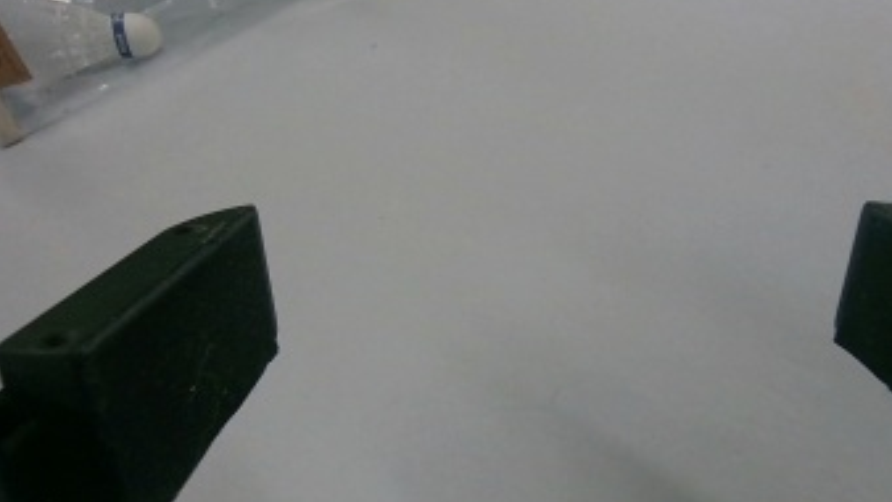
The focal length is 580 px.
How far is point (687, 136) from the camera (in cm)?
23.3
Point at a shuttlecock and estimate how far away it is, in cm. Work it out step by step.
Position in the image: (69, 40)
Edge pixels: (54, 81), (71, 6)
Size in the image = sqrt((71 - 54)^2 + (81 - 6)^2) = 77 px
Real size: about 4.5 cm
Distance = focal length * real size / size in the image = 580 * 4.5 / 77 = 33.9 cm
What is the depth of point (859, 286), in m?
0.086
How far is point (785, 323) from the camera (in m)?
0.166
